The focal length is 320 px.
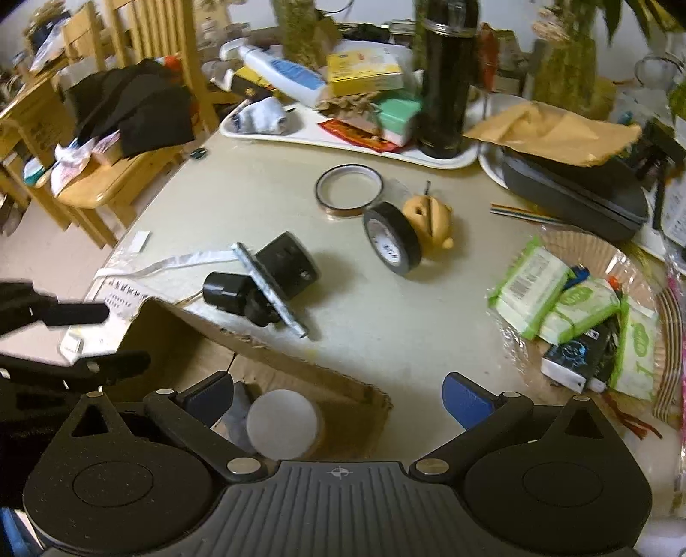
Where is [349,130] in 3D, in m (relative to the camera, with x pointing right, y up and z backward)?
(0.015, 0.256, -0.444)

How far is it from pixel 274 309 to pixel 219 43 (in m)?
1.113

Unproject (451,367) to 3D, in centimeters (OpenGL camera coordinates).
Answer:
(10.5, -6.6, -28.5)

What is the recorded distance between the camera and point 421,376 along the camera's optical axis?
0.934ft

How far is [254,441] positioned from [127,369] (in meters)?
0.103

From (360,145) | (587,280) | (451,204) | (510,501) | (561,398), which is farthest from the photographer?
(360,145)

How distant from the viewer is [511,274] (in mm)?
282

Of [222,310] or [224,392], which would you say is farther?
[222,310]

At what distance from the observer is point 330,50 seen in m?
0.436

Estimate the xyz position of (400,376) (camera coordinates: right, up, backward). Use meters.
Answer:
(0.056, -0.073, -0.287)

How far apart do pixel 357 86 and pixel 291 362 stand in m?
0.363

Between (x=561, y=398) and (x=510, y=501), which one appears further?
(x=561, y=398)

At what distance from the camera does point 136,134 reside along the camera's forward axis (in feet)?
1.823

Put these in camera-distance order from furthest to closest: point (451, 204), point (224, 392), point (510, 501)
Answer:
point (451, 204), point (224, 392), point (510, 501)

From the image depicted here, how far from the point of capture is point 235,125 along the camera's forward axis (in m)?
0.448

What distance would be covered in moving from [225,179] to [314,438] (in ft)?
1.288

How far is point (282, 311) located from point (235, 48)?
0.505 metres

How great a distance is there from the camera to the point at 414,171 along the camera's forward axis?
1.323 ft

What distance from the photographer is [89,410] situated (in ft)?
0.199

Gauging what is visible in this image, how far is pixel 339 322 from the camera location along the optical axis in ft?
1.043

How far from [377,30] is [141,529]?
923mm

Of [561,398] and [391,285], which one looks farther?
[391,285]

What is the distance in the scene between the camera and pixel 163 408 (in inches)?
2.85
